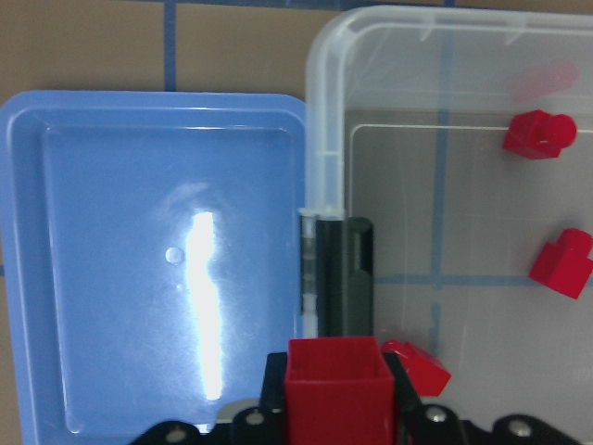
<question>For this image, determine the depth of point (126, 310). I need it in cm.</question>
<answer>About 38.6 cm</answer>
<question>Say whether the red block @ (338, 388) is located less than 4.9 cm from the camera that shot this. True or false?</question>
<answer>False</answer>
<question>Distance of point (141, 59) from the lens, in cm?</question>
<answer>About 36.3 cm</answer>
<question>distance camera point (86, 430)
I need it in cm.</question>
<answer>About 39.7 cm</answer>
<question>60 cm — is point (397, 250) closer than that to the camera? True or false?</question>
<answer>True</answer>
